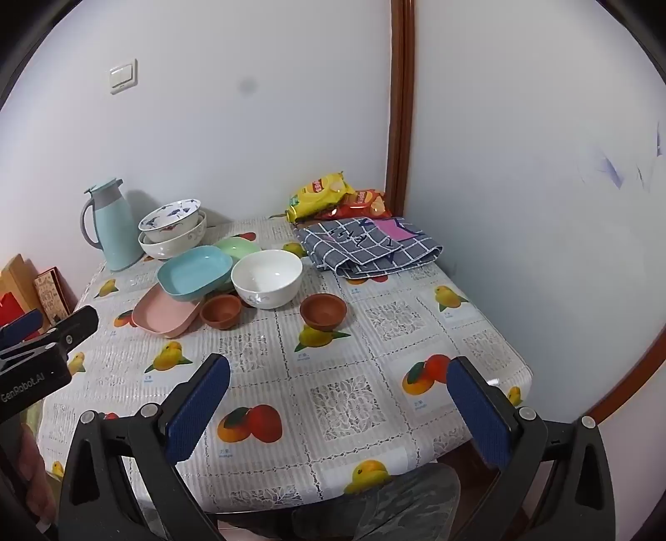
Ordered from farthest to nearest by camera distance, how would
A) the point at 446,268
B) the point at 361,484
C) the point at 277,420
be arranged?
the point at 446,268, the point at 277,420, the point at 361,484

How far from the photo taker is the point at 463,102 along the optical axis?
0.437 m

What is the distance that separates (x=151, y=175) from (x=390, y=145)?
728 mm

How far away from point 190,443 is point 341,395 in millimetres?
260

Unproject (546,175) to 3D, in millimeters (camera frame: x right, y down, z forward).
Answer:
(369, -192, 312)

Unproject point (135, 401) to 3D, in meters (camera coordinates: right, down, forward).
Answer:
(-0.296, 0.171, 0.256)

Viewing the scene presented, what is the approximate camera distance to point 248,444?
0.245 meters

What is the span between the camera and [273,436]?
0.257 meters

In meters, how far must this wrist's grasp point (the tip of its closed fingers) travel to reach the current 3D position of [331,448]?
0.191

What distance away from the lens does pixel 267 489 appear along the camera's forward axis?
0.203 metres

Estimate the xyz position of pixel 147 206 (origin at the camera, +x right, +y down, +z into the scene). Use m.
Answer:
(-0.557, -0.225, 0.571)

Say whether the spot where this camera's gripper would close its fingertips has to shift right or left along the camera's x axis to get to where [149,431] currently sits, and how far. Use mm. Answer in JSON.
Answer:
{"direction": "left", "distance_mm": 57}

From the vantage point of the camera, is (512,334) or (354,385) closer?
(354,385)

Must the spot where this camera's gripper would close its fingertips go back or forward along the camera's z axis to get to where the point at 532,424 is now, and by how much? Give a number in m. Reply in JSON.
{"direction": "back", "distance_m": 0.074}

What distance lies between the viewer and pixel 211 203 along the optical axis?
652 millimetres

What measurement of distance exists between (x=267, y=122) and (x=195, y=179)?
0.256 m

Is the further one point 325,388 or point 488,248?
point 488,248

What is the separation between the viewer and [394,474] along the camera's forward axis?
0.770ft

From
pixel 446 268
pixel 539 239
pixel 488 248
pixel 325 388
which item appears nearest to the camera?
pixel 325 388

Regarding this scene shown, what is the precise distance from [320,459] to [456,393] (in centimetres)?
21.8

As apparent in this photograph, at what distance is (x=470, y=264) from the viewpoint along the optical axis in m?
0.574

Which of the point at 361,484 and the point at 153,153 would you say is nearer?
the point at 361,484

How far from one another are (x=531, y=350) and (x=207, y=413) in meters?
0.565

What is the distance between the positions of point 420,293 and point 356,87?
61.6cm

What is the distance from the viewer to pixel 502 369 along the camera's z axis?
1.048ft

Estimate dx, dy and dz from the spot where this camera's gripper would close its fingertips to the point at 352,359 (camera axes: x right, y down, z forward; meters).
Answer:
(0.018, 0.069, 0.218)

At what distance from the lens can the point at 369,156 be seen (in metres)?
0.739
